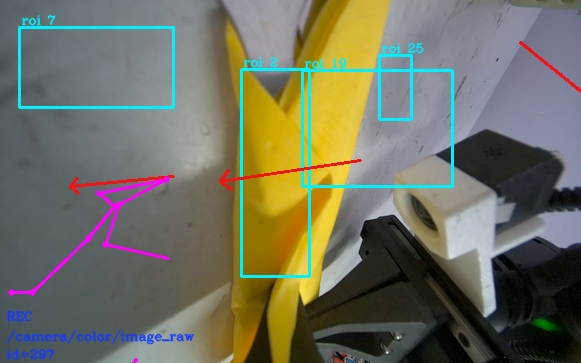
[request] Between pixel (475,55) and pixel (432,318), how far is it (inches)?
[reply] approx. 8.9 inches
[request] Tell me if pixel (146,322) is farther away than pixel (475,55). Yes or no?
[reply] no
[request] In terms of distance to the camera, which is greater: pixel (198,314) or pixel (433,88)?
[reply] pixel (433,88)
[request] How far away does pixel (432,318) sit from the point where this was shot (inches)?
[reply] approx. 4.3 inches
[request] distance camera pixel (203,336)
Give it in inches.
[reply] approx. 3.9 inches
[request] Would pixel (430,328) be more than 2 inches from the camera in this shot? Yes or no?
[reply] yes
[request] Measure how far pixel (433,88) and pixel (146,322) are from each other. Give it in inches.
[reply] approx. 8.5 inches
